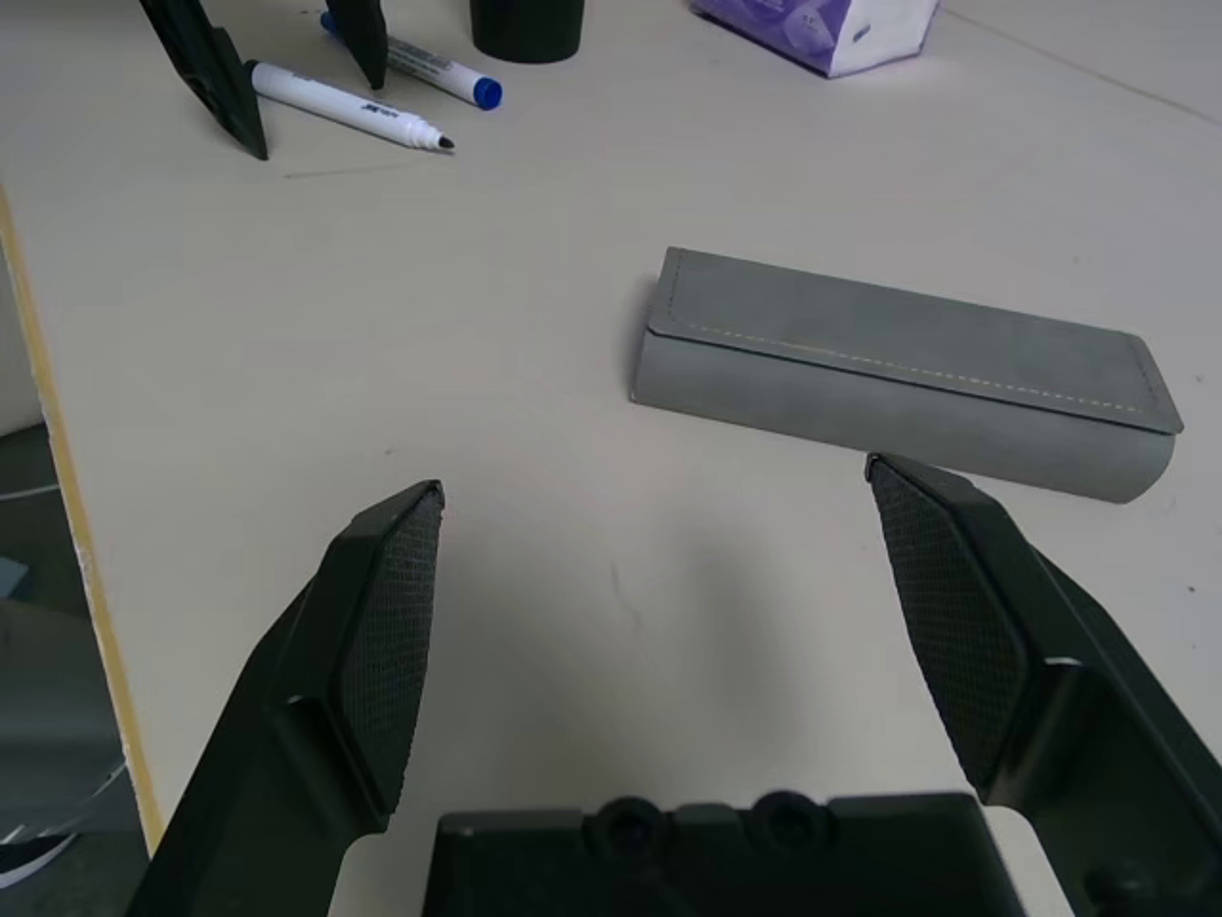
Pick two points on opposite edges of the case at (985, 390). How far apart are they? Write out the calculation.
Real size: about 15.6 cm
Edge pixels: (647, 320), (1183, 431)
Apparent size = sqrt((1183 - 647)^2 + (431 - 320)^2) = 547 px
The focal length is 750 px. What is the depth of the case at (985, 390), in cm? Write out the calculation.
Depth = focal length * real size / apparent size = 750 * 15.6 / 547 = 21.4 cm
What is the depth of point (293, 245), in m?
0.281
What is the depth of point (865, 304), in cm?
23.9
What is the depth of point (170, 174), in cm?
30.7
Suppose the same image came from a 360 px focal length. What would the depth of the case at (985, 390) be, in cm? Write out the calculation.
Depth = focal length * real size / apparent size = 360 * 15.6 / 547 = 10.3 cm
